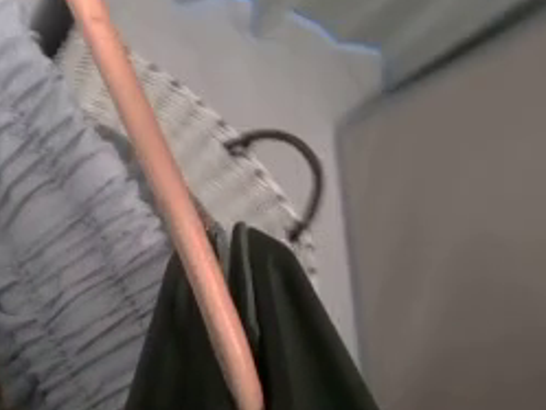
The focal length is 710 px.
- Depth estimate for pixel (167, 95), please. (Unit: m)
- Approximately 0.885m
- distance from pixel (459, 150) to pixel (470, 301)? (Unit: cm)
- Approximately 30.4cm
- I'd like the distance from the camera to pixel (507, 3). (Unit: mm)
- Approximately 1593mm
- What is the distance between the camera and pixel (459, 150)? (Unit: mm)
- Approximately 1462mm
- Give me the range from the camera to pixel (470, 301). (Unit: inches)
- Approximately 53.1in
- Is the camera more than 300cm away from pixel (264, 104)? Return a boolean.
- False
